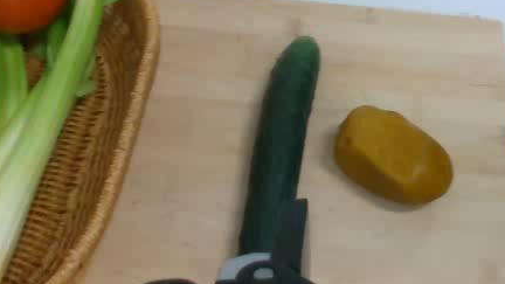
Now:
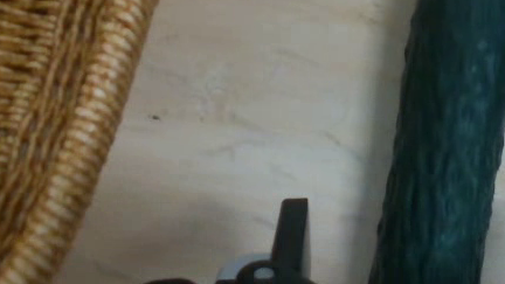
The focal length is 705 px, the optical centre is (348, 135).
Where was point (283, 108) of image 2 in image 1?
[195, 193]
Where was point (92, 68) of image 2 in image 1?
[113, 165]
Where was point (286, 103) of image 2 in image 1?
[197, 191]
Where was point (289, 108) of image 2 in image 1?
[198, 193]
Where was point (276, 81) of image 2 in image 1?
[192, 181]
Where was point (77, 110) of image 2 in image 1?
[108, 180]
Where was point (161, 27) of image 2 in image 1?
[136, 162]
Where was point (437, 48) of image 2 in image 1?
[262, 156]
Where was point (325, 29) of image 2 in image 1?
[215, 157]
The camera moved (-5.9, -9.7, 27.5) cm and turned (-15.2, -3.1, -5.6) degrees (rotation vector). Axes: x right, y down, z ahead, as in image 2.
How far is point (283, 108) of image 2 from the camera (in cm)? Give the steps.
Match in image 1: (195, 193)
Lens distortion: small
With the camera's turn undone = (195, 193) rotated by (15.2, 3.1, 5.6) degrees = (237, -9)
Disparity in y = -9 − 108 = -117 px
Pixels from centre = -9 − 135 = -144 px
Depth = (focal length × move down − pixels from centre × move ahead) / disparity = (705 × (-9.7) − (-144) × 27.5) / (-117) = (-6838.5 − (-3960)) / (-117) = -2878.5 / (-117) = 24.6 cm
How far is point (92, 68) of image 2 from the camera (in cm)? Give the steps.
Match in image 1: (113, 165)
Lens distortion: small
With the camera's turn undone = (113, 165) rotated by (15.2, 3.1, 5.6) degrees = (156, -45)
Disparity in y = -45 − 68 = -113 px
Pixels from centre = -45 − 135 = -180 px
Depth = (focal length × move down − pixels from centre × move ahead) / disparity = (705 × (-9.7) − (-180) × 27.5) / (-113) = (-6838.5 − (-4950)) / (-113) = -1888.5 / (-113) = 16.7 cm
